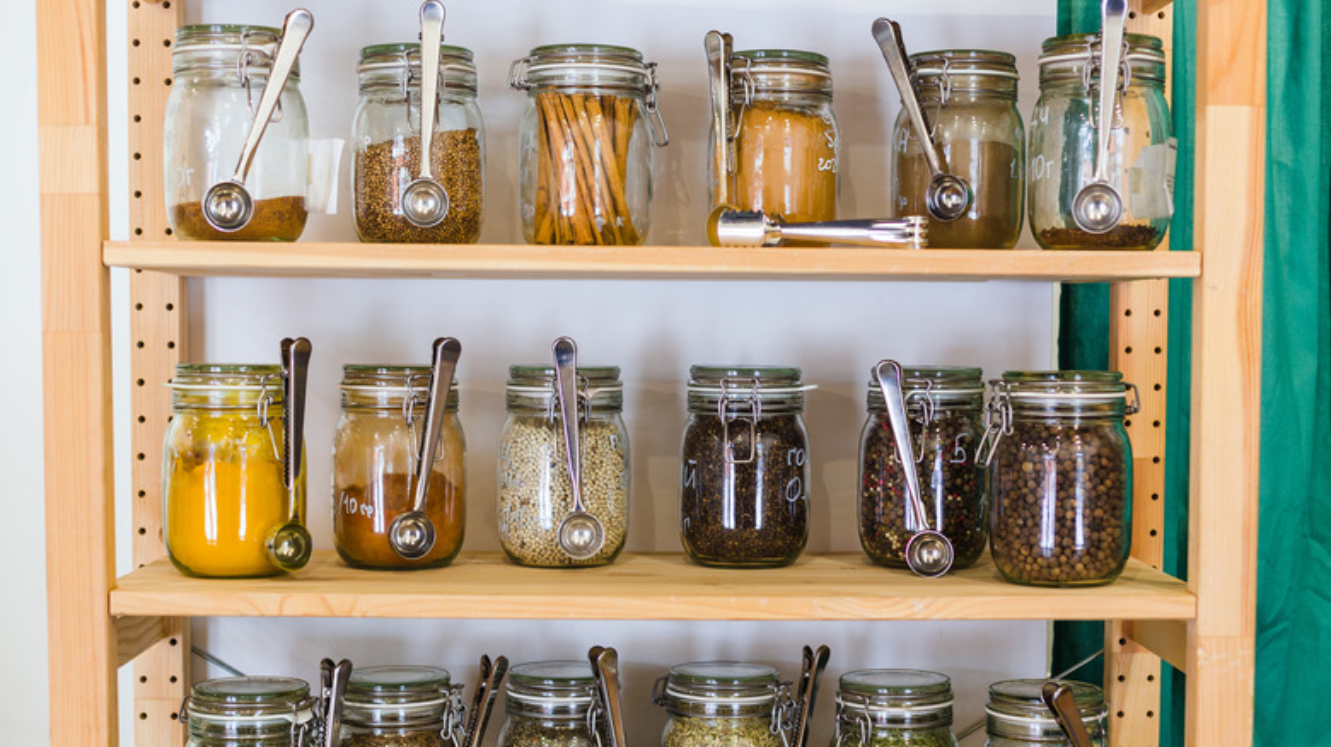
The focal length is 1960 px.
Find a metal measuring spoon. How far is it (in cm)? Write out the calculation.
Location: (294, 399)
Endpoints: (289, 570), (296, 338)
Size in pixels = sqrt((296 - 289)^2 + (570 - 338)^2) = 232 px
Actual size ≈ 18.0 cm
Depth = focal length * actual size / size in pixels = 1960 * 18.0 / 232 = 152.1 cm
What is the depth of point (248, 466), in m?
1.517
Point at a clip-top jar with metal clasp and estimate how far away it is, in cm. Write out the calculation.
Location: (1060, 476)
Endpoints: (1060, 370), (1060, 585)
Size in pixels = 585 - 370 = 215 px
Actual size ≈ 16.5 cm
Depth = focal length * actual size / size in pixels = 1960 * 16.5 / 215 = 150.4 cm
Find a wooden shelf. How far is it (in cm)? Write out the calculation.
Location: (640, 266)
Endpoints: (103, 258), (1195, 266)
Size in pixels = sqrt((1195 - 103)^2 + (266 - 258)^2) = 1092 px
Actual size ≈ 81.6 cm
Depth = focal length * actual size / size in pixels = 1960 * 81.6 / 1092 = 146.5 cm
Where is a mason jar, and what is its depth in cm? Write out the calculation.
Location: (226, 128)
Endpoints: (215, 24), (249, 239)
Size in pixels = sqrt((249 - 215)^2 + (239 - 24)^2) = 218 px
Actual size ≈ 16.9 cm
Depth = focal length * actual size / size in pixels = 1960 * 16.9 / 218 = 151.9 cm
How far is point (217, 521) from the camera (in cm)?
150.7
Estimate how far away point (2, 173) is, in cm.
172.4
